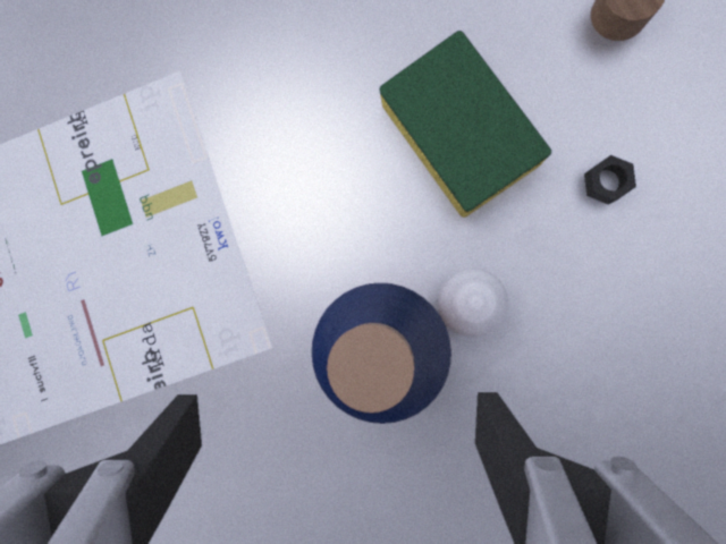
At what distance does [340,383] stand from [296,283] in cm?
17.8

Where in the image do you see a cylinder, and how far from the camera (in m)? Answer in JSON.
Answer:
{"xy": [623, 17], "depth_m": 0.307}

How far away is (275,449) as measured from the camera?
0.342 m

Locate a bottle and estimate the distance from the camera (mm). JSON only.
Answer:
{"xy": [381, 353], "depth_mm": 173}

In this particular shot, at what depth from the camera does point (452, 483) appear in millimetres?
328

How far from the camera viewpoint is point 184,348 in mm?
352

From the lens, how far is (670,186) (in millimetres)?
324

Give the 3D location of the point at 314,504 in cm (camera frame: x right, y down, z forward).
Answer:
(-3.2, 15.6, 33.7)

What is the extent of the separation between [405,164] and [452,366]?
13.9cm

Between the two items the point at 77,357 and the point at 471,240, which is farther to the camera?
the point at 77,357

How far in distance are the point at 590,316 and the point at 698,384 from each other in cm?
7.7

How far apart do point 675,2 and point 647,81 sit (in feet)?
0.180

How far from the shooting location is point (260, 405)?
0.344 meters

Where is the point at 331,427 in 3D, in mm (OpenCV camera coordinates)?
(-21, 105, 338)

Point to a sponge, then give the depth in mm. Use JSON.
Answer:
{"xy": [463, 124], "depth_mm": 309}

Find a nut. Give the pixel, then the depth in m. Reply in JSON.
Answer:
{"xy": [623, 177], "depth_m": 0.319}

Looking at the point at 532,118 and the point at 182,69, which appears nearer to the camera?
the point at 532,118

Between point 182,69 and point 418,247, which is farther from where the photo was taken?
point 182,69

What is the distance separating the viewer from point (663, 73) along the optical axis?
328 millimetres

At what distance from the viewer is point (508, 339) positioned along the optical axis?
32.9 centimetres

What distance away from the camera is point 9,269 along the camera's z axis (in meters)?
0.368
